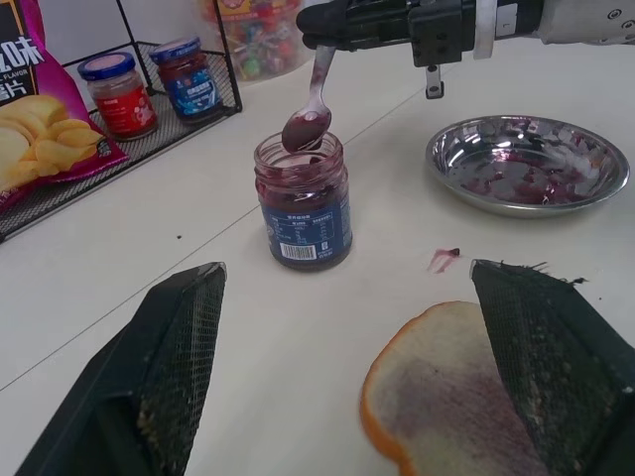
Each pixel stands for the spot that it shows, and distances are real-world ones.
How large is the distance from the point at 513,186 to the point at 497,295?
0.251 m

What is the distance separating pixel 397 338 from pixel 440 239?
0.100 meters

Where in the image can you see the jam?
(304, 192)

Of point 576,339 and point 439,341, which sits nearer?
point 576,339

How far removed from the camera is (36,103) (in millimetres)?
323

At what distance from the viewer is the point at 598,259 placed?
0.797 feet

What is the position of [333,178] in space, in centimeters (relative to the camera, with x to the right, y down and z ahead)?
(0.9, -3.6, 23.1)

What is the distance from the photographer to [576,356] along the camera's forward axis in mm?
62

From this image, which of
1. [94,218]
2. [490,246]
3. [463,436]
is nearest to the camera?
[463,436]

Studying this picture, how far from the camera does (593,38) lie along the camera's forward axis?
210 mm

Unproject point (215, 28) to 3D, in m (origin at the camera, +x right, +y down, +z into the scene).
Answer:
(-0.120, -0.250, 0.458)

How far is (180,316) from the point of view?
0.071m

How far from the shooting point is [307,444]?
180 millimetres

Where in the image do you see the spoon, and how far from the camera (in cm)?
[312, 105], 23.2 cm

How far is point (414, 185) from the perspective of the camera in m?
0.326

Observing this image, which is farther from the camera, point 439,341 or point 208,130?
point 208,130

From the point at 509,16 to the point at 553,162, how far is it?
15.5cm

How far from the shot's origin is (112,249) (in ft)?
1.009

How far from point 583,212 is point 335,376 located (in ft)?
0.703
